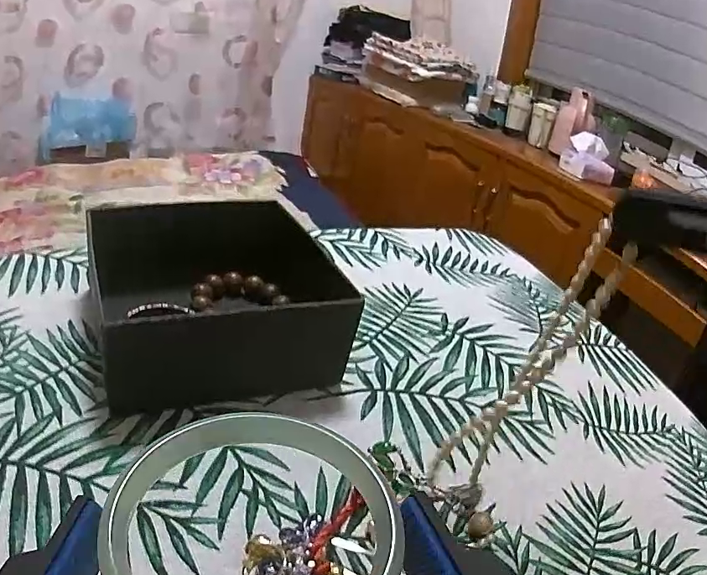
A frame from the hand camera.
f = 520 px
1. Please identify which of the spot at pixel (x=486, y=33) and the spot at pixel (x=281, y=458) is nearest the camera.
The spot at pixel (x=281, y=458) is closer to the camera.
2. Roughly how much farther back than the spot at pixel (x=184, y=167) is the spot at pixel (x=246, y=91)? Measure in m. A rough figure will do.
Roughly 0.7 meters.
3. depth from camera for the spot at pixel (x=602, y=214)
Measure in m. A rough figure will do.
Estimated at 1.2 meters.
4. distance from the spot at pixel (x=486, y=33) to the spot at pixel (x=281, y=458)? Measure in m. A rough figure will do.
Just about 2.1 meters.
